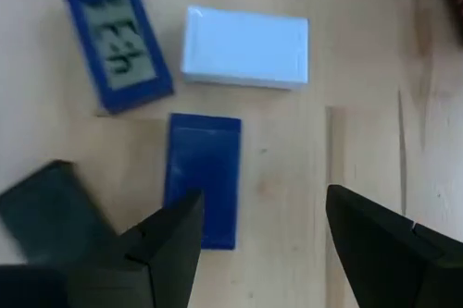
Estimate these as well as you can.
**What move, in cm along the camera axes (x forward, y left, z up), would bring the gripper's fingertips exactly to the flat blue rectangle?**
(2.9, 3.0, 0.6)

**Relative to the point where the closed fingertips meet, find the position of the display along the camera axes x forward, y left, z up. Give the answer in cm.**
(3.4, 7.1, 7.0)

